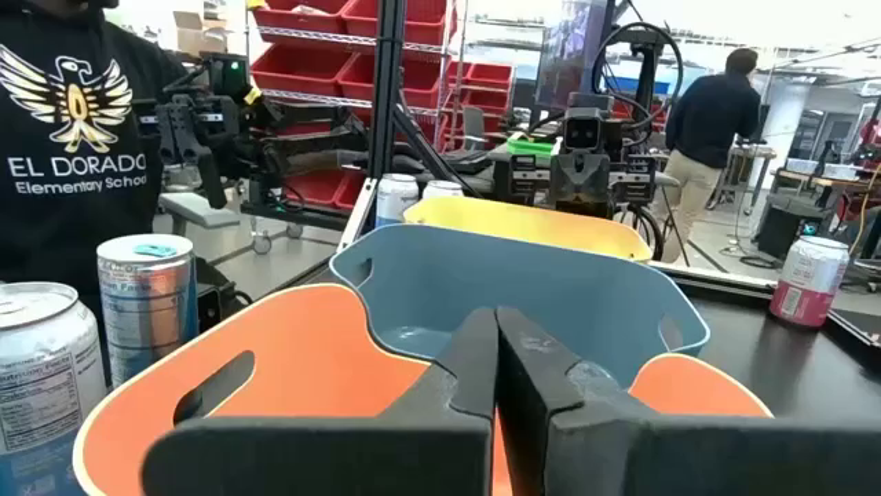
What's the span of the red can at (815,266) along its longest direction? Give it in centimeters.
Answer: 13
